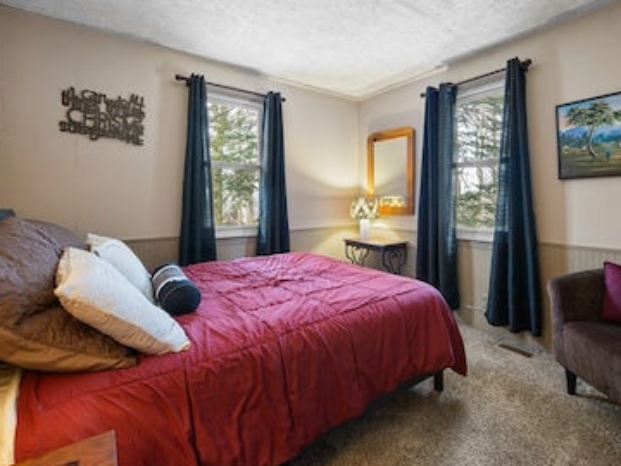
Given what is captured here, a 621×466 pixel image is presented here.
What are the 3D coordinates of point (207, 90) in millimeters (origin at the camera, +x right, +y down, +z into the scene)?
(-894, -1339, 3299)

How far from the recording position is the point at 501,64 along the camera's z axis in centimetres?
275

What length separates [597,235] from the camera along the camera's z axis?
7.60 ft

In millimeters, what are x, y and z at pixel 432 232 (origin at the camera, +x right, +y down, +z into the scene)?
(1232, -30, 3340)

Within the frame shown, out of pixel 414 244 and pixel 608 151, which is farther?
pixel 414 244

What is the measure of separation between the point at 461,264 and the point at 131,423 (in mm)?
2925

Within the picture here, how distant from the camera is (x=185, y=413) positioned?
52.1 inches

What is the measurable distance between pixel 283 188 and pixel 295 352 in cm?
224

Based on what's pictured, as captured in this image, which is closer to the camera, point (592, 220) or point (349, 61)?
point (592, 220)

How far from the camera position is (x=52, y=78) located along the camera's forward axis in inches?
108

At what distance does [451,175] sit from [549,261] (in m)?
1.12

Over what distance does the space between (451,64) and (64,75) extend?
3.21 metres

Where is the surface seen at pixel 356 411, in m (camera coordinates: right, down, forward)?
(0.24, 0.81, 1.71)

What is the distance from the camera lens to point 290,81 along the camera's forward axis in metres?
3.74

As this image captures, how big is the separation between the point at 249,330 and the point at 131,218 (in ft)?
6.63

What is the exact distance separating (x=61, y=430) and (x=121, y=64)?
108 inches

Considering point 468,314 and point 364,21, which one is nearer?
point 364,21

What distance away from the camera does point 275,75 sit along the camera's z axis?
141 inches

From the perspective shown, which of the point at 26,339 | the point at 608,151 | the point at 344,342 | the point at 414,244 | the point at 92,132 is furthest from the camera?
the point at 414,244

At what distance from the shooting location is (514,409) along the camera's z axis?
1984mm

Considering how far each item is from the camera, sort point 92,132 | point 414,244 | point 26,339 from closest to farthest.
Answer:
point 26,339 → point 92,132 → point 414,244

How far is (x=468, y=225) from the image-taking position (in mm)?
3254

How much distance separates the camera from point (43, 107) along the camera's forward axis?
2.75 meters
